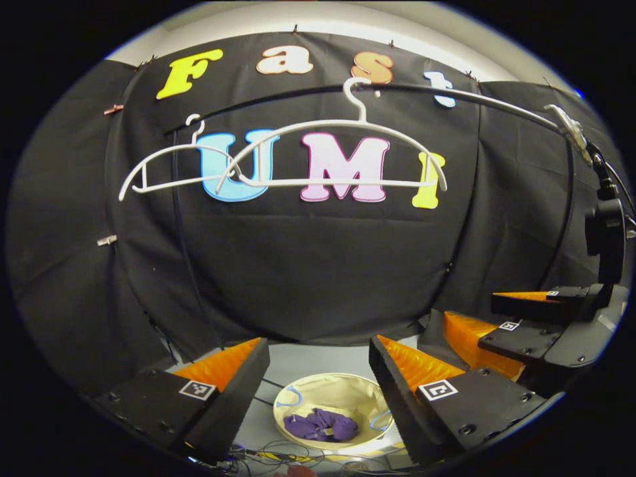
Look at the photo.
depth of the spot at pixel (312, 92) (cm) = 25.1
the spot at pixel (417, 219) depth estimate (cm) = 89.9
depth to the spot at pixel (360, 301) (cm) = 102.7
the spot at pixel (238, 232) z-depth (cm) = 81.0
